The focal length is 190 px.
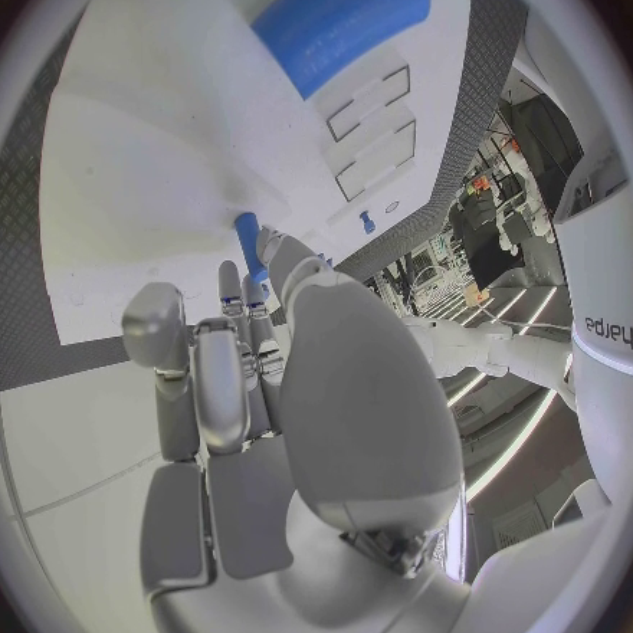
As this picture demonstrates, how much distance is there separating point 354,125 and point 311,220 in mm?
95

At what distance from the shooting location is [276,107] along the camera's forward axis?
0.226 feet

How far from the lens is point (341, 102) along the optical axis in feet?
0.256

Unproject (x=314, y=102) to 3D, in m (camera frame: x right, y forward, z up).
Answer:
(0.000, 0.074, 0.085)

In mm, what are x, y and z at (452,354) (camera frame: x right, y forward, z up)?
(332, 404, -74)

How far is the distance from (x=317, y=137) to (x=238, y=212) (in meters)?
0.066

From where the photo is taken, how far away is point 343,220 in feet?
0.707

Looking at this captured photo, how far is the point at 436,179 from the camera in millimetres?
232

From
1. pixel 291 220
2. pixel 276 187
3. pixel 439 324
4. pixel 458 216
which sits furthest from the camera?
pixel 458 216

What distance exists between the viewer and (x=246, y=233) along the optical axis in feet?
0.395

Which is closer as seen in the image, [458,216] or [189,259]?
[189,259]

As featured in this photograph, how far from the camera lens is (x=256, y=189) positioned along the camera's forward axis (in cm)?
11.1

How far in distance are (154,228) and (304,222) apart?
0.128 m

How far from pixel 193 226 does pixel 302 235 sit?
0.117 m

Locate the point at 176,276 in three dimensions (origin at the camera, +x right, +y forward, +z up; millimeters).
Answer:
(-121, 140, 28)

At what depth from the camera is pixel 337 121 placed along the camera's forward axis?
88 millimetres

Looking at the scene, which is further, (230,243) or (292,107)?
(230,243)

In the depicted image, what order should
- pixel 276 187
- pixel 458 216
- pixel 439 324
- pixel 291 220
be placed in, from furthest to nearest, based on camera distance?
pixel 458 216
pixel 439 324
pixel 291 220
pixel 276 187

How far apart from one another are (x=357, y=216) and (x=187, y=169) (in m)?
0.190

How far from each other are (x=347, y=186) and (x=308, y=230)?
0.231 feet

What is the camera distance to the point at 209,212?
4.16 inches

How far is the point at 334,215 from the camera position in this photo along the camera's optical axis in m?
0.194

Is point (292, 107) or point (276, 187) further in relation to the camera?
point (276, 187)
